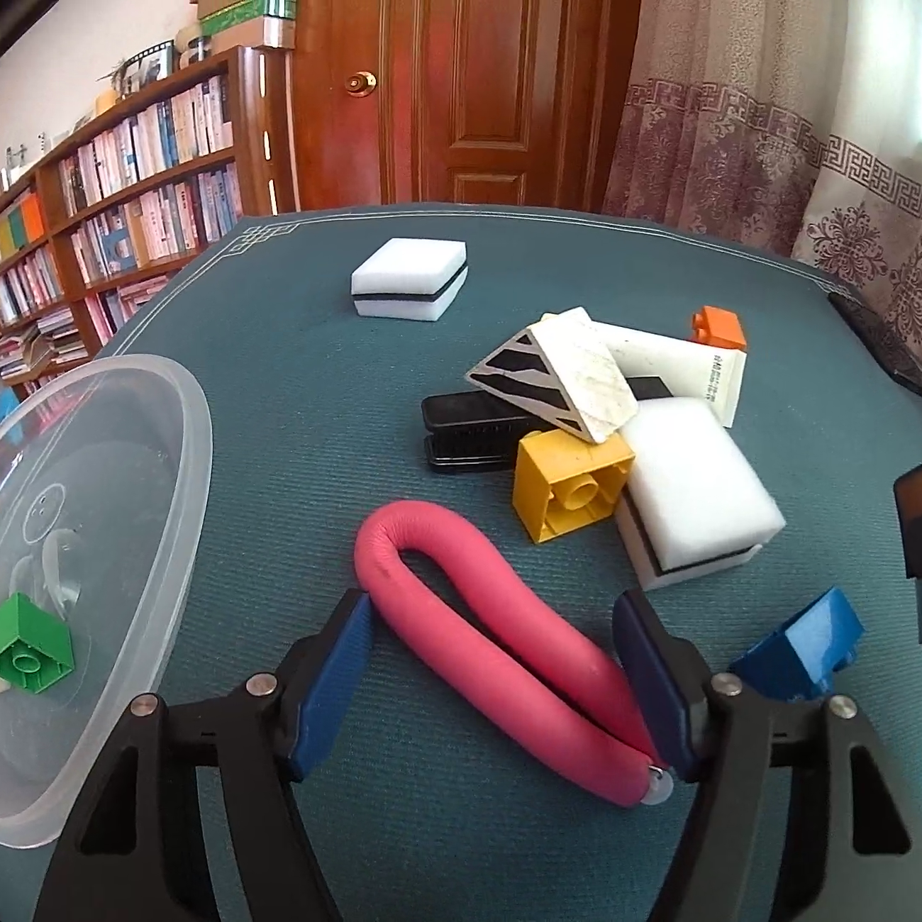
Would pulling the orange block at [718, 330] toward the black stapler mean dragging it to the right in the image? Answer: no
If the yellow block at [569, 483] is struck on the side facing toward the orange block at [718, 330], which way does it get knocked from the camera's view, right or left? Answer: left
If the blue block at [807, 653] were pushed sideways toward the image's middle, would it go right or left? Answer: left
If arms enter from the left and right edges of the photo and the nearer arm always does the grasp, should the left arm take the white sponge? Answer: no
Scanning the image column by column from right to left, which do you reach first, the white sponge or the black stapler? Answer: the white sponge
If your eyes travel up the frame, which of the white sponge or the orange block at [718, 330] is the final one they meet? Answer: the orange block
